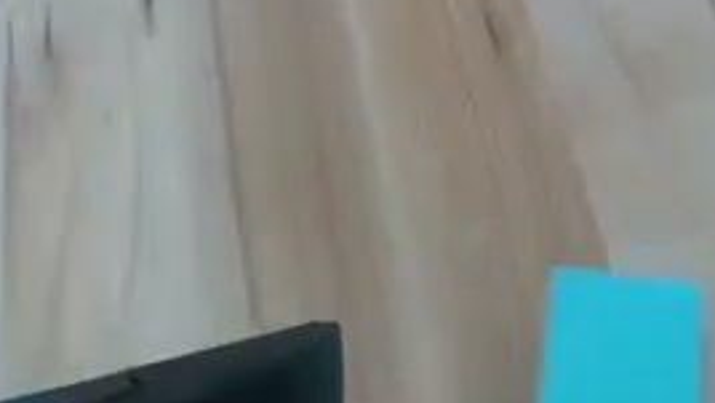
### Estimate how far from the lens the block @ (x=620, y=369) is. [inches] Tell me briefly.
About 6.0 inches from the camera.

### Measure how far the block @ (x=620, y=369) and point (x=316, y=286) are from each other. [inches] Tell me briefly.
Close to 2.7 inches.

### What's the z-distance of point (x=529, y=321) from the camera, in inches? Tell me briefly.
Roughly 7.0 inches.

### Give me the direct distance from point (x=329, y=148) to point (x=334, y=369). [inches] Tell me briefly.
Around 4.1 inches.

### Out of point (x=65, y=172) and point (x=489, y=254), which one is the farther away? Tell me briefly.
That's point (x=65, y=172).

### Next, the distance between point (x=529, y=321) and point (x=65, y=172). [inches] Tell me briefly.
About 4.5 inches.

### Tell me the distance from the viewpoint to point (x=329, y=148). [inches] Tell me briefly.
Point (x=329, y=148) sits about 8.1 inches away.

